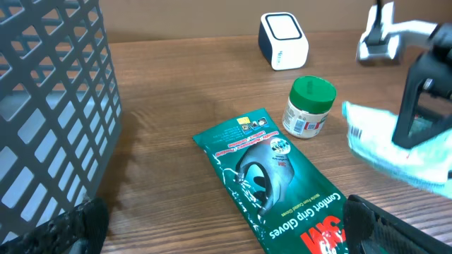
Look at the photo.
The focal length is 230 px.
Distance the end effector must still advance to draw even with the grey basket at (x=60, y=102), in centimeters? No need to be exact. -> 11
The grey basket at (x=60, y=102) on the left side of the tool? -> Yep
